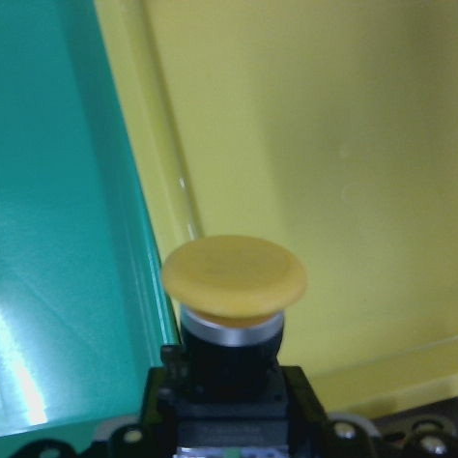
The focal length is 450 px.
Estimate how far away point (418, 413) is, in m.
0.276
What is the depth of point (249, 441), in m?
0.126
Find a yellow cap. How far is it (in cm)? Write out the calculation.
Position in the image: (231, 277)
Endpoints: (162, 278), (305, 278)
Span in pixels = 305 - 162 = 143 px
True span ≈ 4.3 cm
Distance from the camera = focal length * true span / span in pixels = 450 * 4.3 / 143 = 13.5 cm
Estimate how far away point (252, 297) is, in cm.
12.5
